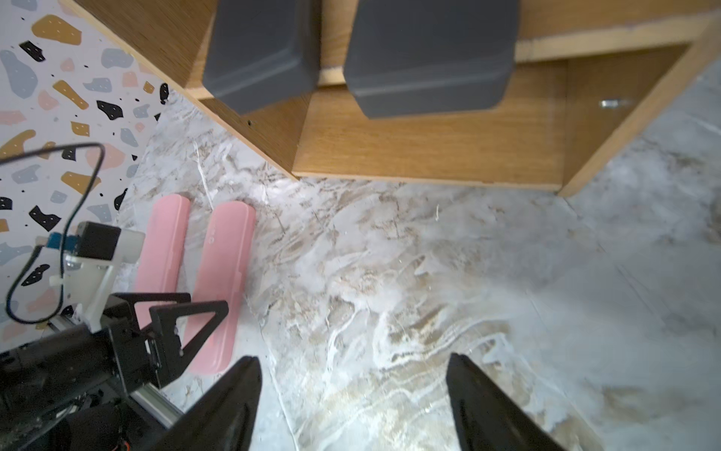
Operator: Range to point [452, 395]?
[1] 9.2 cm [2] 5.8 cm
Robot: 1
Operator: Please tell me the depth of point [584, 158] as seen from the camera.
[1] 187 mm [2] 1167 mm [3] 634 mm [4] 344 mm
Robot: 1
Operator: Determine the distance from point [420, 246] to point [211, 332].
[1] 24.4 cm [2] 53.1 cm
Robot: 1
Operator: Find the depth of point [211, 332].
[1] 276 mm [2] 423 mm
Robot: 1
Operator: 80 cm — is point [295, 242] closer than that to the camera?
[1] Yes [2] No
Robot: 1
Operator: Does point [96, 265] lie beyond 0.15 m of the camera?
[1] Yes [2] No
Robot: 1
